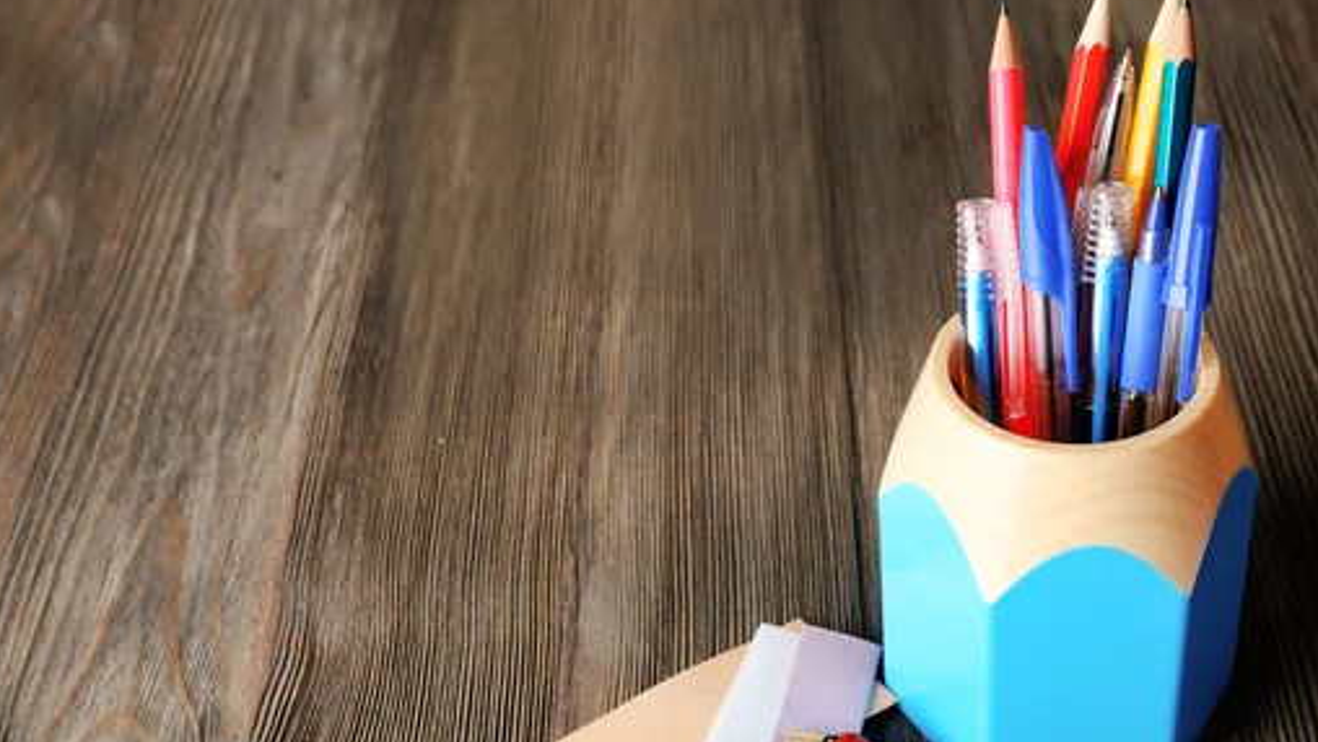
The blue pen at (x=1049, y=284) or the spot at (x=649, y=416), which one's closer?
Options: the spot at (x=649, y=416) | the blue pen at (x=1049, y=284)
the blue pen at (x=1049, y=284)
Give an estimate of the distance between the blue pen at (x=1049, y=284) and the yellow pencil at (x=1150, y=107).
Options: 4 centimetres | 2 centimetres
4 centimetres
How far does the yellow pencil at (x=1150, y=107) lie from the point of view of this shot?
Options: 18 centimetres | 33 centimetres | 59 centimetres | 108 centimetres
59 centimetres
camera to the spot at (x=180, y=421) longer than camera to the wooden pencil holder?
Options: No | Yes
Yes
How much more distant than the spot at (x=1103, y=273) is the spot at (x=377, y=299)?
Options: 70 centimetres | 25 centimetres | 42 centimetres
25 centimetres
